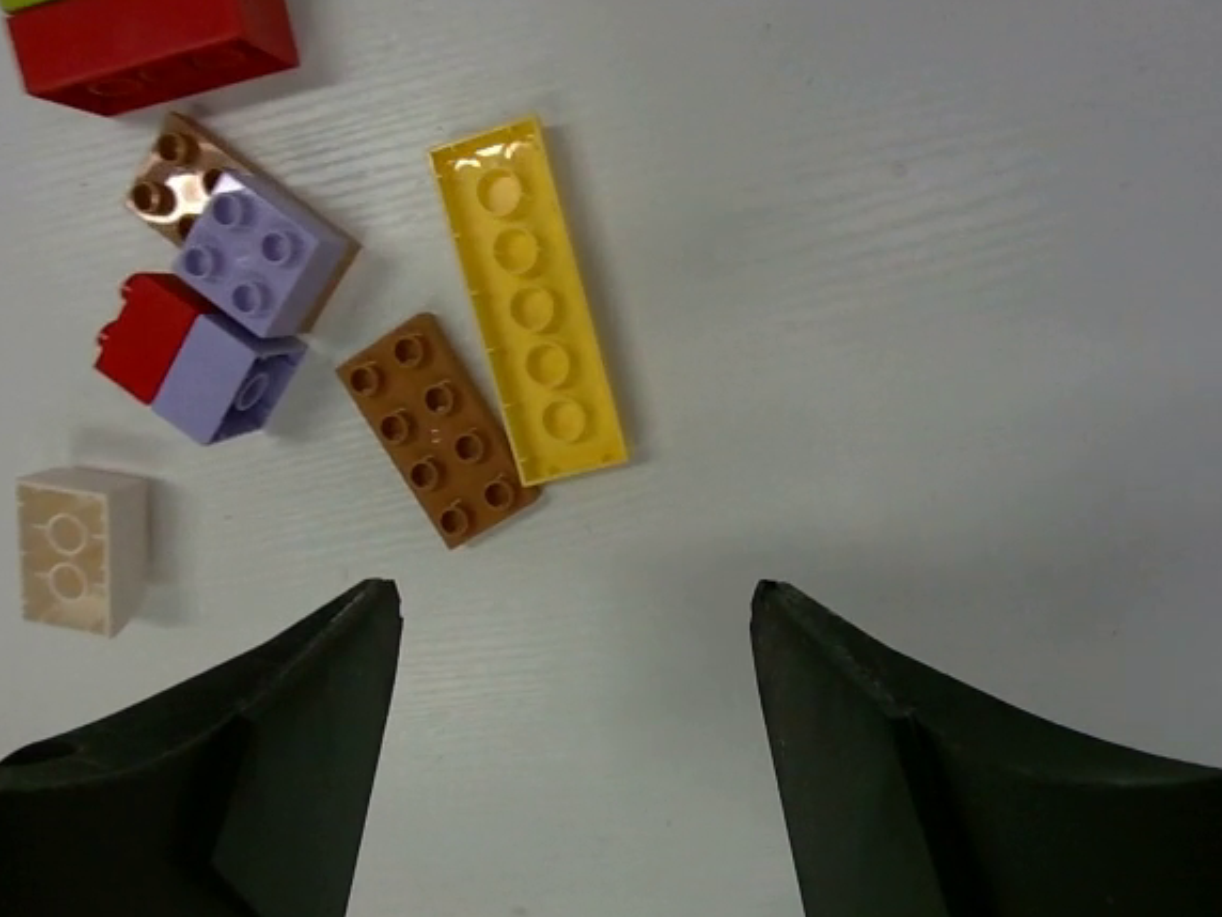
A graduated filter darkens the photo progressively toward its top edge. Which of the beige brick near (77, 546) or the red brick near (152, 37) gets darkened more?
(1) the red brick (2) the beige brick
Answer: (1) the red brick
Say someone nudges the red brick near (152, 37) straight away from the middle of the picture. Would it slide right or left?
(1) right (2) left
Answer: (2) left
